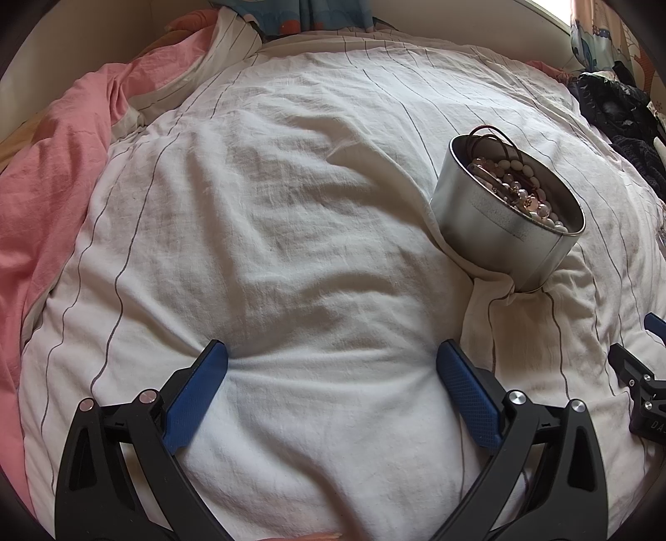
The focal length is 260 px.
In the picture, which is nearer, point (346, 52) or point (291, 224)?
point (291, 224)

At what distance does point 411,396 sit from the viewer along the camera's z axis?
88mm

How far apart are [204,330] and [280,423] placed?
0.175 ft

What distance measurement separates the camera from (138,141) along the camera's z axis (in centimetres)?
21.9

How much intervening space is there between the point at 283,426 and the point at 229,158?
0.167m

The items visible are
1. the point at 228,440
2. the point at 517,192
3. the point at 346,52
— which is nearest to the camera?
the point at 228,440

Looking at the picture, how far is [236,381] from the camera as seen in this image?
0.304 ft

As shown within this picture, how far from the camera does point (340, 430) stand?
7.9 centimetres

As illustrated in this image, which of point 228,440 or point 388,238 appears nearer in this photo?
point 228,440

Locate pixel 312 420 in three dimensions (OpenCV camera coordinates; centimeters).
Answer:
(-0.7, 5.4, 8.2)

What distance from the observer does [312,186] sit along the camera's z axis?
0.470ft

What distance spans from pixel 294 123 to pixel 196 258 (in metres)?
0.142

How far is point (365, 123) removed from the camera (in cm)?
18.2

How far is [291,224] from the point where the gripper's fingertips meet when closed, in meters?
0.063

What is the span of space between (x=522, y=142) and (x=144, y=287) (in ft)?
1.250

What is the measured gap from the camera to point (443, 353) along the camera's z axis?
3.78 inches

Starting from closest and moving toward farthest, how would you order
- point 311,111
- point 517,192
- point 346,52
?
point 517,192, point 311,111, point 346,52

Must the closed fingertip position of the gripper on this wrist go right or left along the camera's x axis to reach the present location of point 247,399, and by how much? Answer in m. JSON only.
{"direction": "left", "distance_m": 0.032}

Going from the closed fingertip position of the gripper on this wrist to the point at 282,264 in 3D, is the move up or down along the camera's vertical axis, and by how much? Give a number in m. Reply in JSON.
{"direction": "up", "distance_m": 0.038}

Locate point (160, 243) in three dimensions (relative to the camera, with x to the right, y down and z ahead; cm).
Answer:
(-10.4, -1.7, 13.0)

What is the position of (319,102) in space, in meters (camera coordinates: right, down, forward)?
(-0.012, -0.172, 0.219)

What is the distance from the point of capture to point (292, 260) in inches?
4.76

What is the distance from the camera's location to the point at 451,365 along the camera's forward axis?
0.294 ft

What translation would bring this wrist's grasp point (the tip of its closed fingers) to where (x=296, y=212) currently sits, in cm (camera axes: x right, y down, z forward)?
(-1.9, -6.7, 0.6)

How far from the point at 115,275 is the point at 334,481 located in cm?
16.1

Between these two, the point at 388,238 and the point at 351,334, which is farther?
the point at 388,238

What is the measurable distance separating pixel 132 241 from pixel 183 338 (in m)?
0.087
